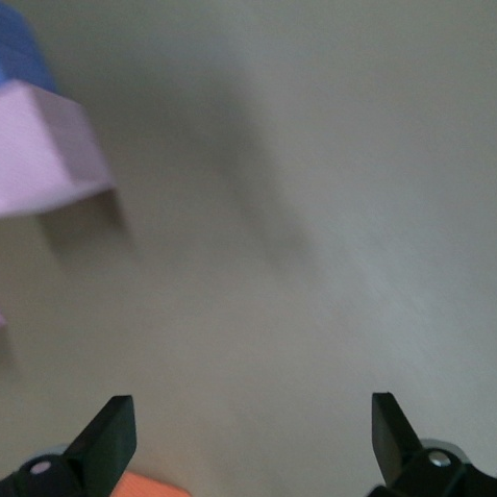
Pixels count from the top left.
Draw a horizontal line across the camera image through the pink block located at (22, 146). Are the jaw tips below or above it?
below
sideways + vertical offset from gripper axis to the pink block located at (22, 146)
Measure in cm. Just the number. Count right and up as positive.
[-12.9, 11.0]
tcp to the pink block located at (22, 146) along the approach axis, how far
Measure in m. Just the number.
0.068
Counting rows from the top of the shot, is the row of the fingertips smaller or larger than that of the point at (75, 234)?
larger
